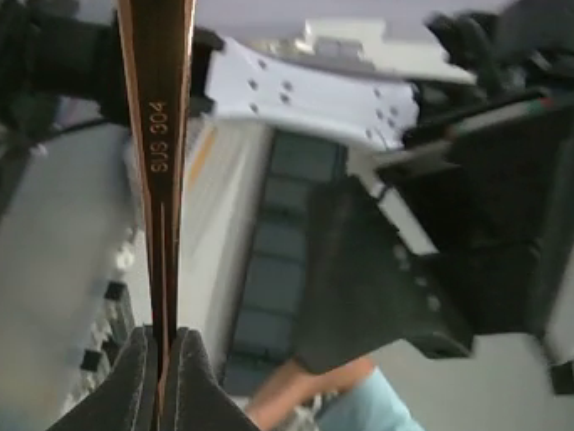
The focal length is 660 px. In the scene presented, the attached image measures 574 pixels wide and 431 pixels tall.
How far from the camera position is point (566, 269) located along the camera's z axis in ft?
0.52

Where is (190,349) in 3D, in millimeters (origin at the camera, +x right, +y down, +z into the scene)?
(-18, 25, 118)

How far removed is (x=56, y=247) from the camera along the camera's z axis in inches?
26.73

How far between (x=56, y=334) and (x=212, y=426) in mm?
708

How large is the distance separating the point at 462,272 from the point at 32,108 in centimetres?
40.6

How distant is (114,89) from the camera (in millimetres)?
503

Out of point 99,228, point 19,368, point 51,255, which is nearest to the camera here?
point 19,368

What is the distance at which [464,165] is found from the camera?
0.23 meters

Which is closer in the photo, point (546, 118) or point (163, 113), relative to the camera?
point (163, 113)

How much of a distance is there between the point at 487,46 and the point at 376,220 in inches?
4.38

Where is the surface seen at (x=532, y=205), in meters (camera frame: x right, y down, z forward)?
(0.080, -0.003, 0.230)

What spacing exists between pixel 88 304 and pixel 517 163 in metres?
0.72

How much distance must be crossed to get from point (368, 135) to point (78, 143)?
1.032ft

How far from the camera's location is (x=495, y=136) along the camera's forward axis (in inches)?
8.54

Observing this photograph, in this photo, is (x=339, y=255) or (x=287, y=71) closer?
(x=339, y=255)

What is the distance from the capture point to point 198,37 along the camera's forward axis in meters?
0.49

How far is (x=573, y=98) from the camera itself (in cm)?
20.3

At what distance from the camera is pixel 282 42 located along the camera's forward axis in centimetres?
91.6

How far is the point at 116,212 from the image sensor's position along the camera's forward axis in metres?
0.91

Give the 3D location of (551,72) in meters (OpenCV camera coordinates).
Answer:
(0.099, -0.053, 0.267)

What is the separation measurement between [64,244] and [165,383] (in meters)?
0.64

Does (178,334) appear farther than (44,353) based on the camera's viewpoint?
No

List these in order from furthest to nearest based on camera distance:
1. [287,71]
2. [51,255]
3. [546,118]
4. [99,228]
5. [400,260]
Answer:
[99,228] → [51,255] → [287,71] → [400,260] → [546,118]
